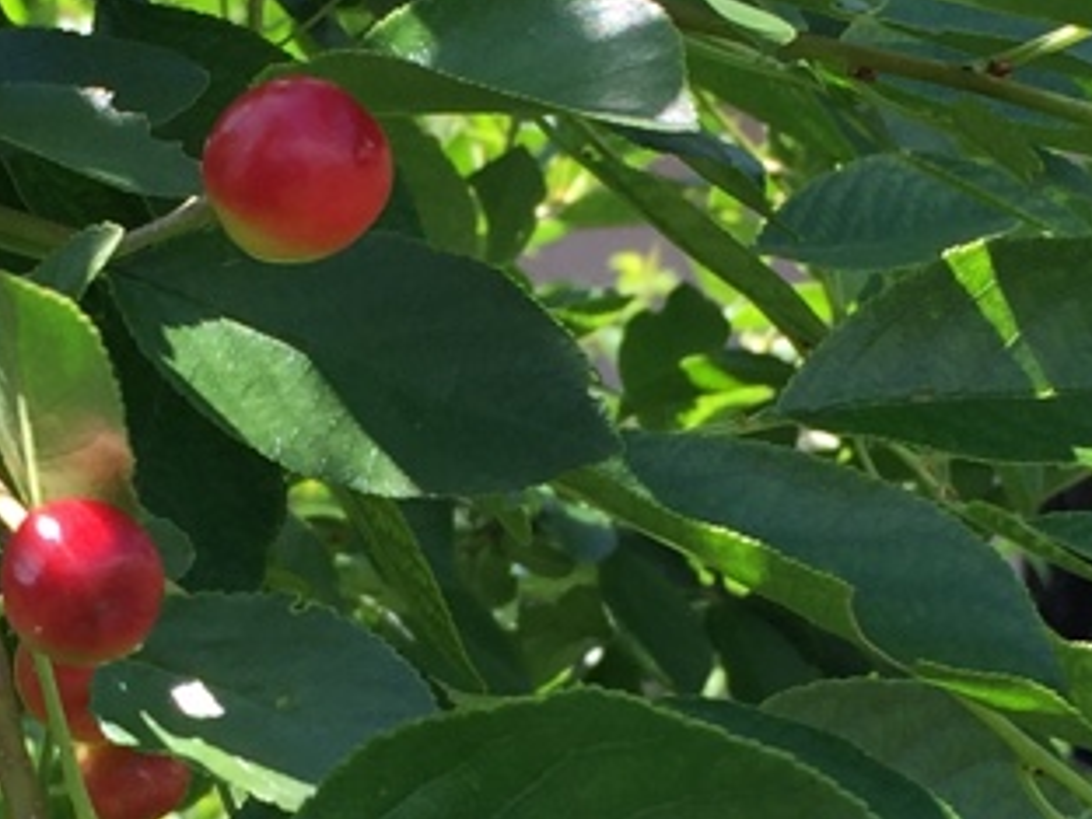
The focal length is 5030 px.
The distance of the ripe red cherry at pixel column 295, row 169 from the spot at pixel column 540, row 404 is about 0.037m.
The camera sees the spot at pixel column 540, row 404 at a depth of 0.529m.
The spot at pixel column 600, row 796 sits 0.458m from the camera.
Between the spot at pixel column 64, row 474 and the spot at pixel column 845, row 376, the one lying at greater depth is the spot at pixel column 845, row 376.
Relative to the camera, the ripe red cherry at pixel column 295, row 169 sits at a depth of 0.515m.
